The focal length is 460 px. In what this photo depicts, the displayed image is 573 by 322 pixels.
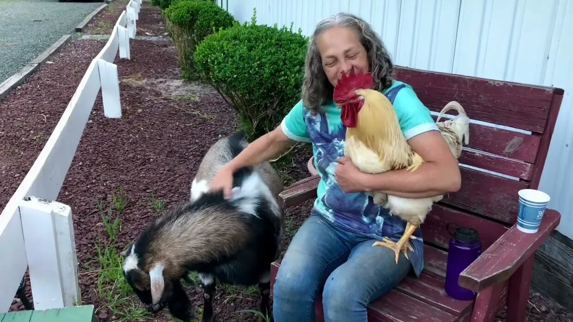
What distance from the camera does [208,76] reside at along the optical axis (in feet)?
16.2

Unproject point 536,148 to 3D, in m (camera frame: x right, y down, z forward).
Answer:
(1.18, -0.06, 2.17)

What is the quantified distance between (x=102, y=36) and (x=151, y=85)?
5783 millimetres

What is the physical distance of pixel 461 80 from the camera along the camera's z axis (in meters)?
2.44

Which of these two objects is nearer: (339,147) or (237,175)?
(339,147)

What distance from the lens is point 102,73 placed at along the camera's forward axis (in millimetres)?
5480

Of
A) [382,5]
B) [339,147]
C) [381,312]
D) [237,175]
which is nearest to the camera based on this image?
[381,312]

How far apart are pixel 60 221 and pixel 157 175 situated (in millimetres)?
2333

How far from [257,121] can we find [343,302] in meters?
3.01

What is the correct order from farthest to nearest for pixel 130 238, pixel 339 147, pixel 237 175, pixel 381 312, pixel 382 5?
pixel 382 5, pixel 130 238, pixel 237 175, pixel 339 147, pixel 381 312

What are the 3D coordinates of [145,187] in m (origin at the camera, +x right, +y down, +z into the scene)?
(-1.31, 0.24, 4.28)

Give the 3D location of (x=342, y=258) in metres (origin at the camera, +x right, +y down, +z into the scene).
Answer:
(0.27, 0.47, 2.23)

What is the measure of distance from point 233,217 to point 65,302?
98 cm

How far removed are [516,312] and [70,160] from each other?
307cm

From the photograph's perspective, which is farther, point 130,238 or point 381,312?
point 130,238

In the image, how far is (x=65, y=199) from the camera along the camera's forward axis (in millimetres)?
4020

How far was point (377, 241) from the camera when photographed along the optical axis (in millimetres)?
2135

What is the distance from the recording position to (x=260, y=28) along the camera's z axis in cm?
476

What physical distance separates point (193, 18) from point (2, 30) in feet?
28.0

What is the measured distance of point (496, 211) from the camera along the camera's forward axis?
2.32m

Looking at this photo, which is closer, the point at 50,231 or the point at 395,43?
the point at 50,231

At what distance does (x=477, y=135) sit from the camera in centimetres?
240

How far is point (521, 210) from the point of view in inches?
77.4
